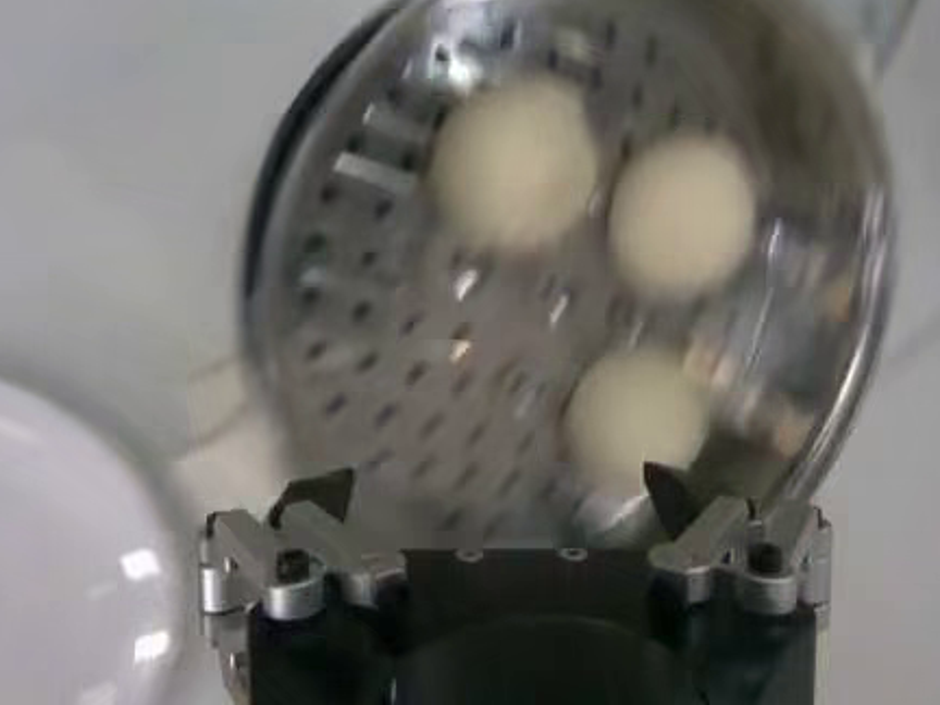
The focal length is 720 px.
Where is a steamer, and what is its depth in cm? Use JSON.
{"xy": [314, 231], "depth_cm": 30.9}
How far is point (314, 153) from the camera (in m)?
0.29
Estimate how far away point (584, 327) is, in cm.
37.1
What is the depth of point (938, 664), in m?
0.76
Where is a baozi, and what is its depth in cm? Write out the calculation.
Location: (514, 159)
Edge pixels: (437, 194), (592, 143)
Span in pixels = sqrt((592 - 437)^2 + (194 - 143)^2) = 163 px
Actual span: about 7.3 cm
Depth = focal length * actual span / span in pixels = 720 * 7.3 / 163 = 32.2 cm
